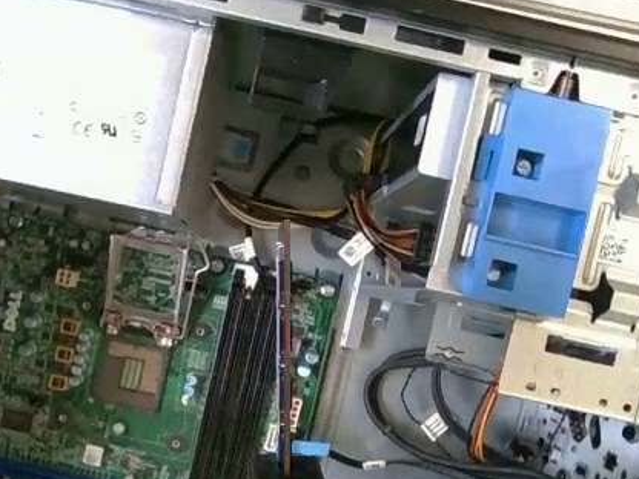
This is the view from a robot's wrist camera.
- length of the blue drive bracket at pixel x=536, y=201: 82 millimeters
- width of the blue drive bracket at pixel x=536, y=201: 47 millimeters
